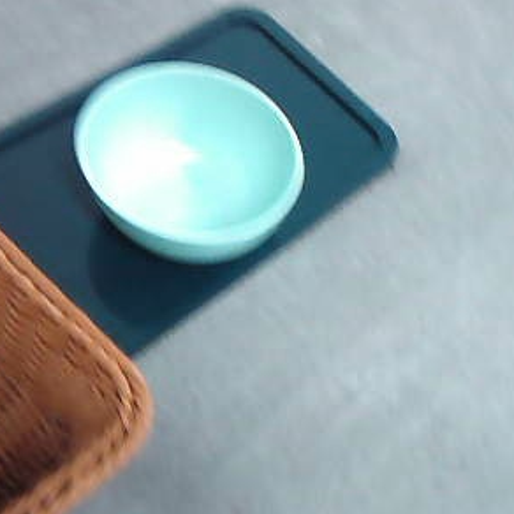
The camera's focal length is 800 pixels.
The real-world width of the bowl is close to 12.3 cm.
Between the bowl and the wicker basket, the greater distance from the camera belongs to the bowl.
